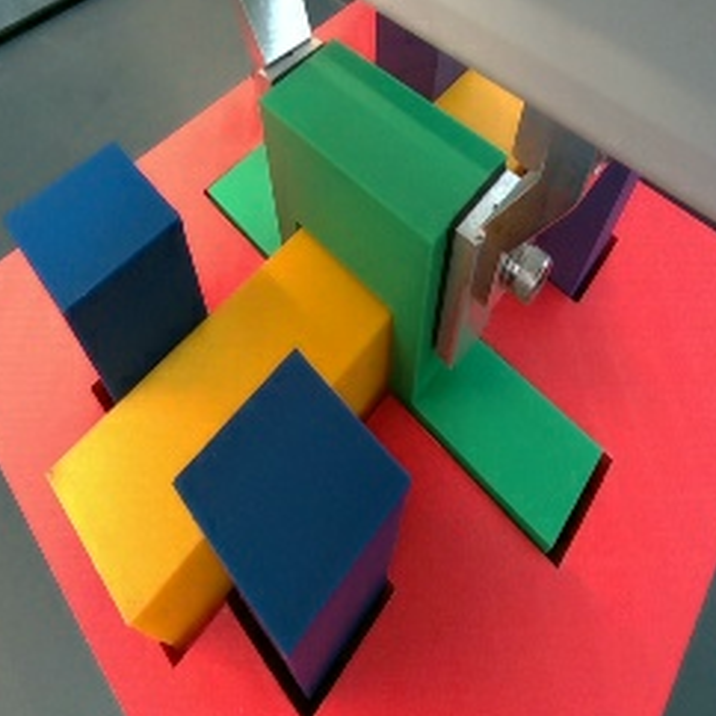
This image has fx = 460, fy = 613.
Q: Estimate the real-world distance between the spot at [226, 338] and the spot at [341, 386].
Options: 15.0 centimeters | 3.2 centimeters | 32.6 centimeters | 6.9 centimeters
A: 3.2 centimeters
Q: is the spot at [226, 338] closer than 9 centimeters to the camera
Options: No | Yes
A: No
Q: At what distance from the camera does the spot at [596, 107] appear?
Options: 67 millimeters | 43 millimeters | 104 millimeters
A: 67 millimeters
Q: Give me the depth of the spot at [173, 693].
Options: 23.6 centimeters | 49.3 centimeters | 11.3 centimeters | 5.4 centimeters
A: 11.3 centimeters
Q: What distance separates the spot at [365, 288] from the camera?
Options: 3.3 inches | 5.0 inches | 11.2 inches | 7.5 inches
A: 5.0 inches
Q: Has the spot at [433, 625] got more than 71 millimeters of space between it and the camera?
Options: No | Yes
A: Yes
